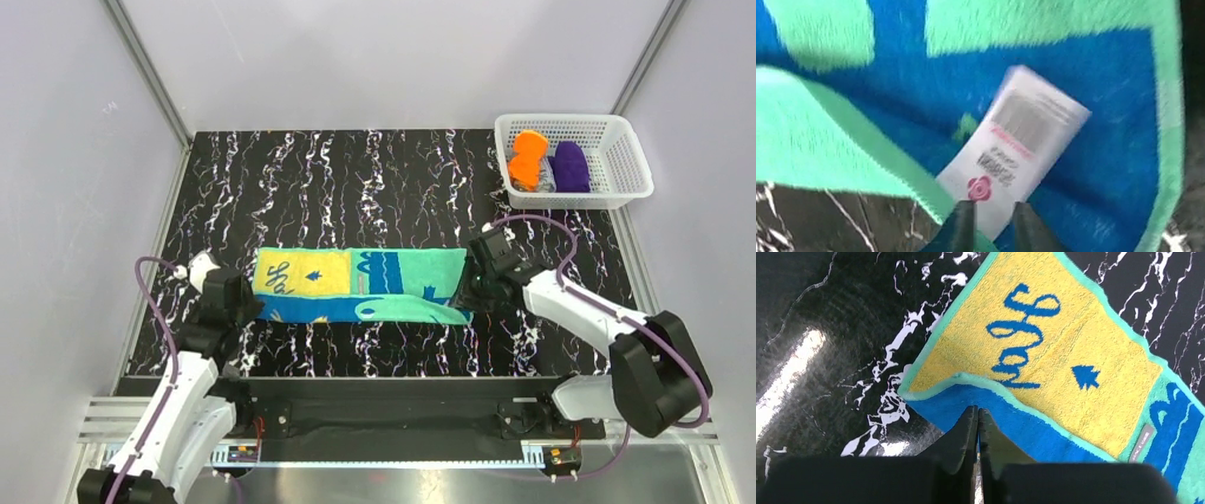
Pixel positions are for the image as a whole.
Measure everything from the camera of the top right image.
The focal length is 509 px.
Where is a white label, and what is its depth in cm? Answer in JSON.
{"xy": [1014, 149], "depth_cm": 16.0}
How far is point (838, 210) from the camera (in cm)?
24.8
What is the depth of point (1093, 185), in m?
0.172
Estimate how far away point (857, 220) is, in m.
0.246
